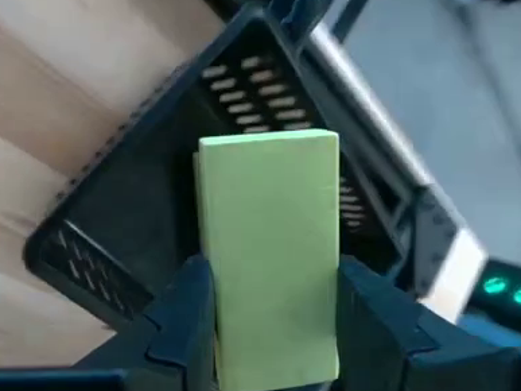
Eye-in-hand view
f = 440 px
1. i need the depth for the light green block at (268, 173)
~0.096 m
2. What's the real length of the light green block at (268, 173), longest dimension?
~0.059 m
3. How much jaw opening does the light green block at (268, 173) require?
~0.029 m
